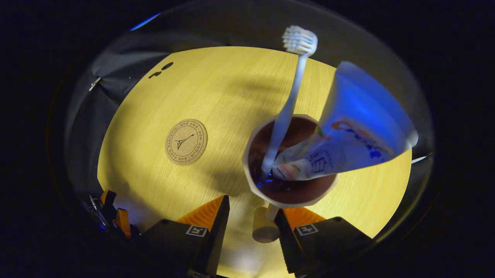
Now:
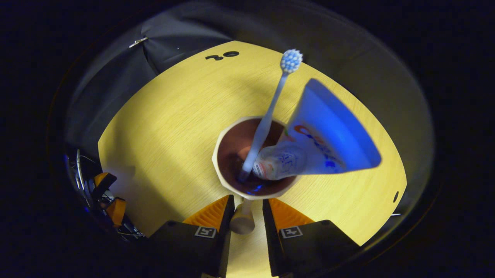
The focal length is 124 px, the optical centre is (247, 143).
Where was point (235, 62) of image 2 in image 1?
[169, 71]
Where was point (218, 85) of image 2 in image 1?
[157, 93]
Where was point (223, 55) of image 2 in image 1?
[161, 70]
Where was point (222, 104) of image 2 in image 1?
[160, 105]
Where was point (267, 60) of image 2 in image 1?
[193, 58]
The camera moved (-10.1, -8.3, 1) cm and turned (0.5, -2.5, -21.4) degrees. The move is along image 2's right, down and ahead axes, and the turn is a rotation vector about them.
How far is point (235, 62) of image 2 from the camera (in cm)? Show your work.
Match in image 1: (169, 71)
Lens distortion: too large to triangulate
Depth by eye ~ 29.7 cm
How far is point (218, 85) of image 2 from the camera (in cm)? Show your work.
Match in image 1: (157, 93)
Lens distortion: too large to triangulate
Depth by eye ~ 25.9 cm
